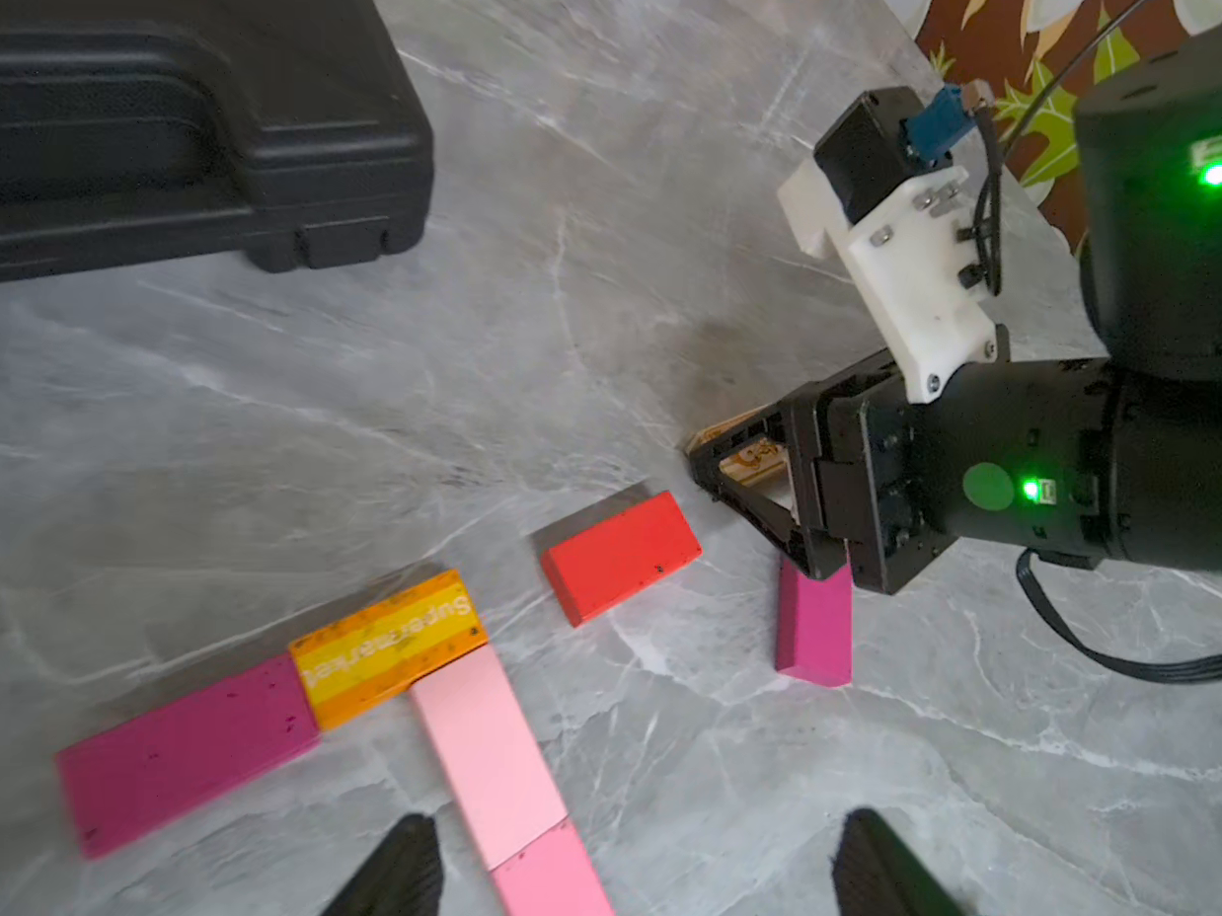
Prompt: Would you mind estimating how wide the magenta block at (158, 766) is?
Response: 2.8 cm

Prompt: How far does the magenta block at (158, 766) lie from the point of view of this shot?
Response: 18.7 cm

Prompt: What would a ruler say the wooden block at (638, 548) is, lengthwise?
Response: 6.2 cm

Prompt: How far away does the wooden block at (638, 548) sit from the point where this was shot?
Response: 26.7 cm

